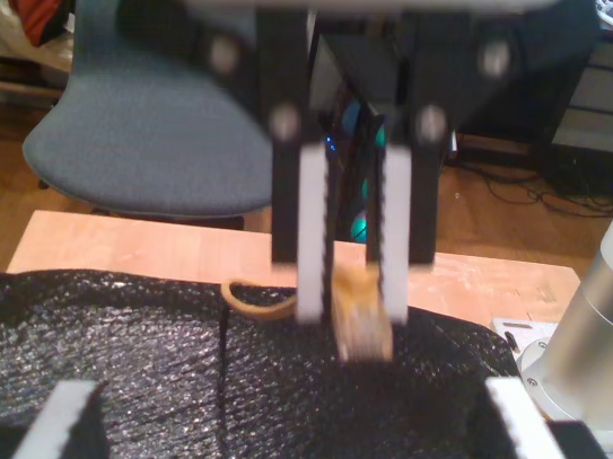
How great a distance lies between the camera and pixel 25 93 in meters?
2.047

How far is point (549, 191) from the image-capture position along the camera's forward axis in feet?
8.256

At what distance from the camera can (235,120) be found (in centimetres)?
149.1

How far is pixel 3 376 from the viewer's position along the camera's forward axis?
45.1 centimetres

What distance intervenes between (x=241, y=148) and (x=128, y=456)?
1.030 metres

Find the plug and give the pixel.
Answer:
[362, 332]

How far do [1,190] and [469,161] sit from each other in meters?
1.602

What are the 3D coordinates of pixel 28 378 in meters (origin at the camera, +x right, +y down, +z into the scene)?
(-0.181, 0.097, 0.453)

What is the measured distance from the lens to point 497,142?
2.598 meters

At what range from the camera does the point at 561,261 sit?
7.123ft

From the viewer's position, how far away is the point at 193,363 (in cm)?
48.5

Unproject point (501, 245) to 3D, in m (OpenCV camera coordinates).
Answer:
(0.617, 0.050, 2.186)

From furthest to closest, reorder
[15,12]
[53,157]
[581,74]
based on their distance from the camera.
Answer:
[581,74] > [15,12] > [53,157]

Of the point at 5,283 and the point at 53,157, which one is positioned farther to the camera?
the point at 53,157

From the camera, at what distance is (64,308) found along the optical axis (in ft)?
1.657

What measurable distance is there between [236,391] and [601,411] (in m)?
0.316

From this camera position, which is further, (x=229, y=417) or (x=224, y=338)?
(x=224, y=338)

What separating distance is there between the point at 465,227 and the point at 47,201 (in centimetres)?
127.6

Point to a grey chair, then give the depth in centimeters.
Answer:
(132,134), 136.4 centimeters
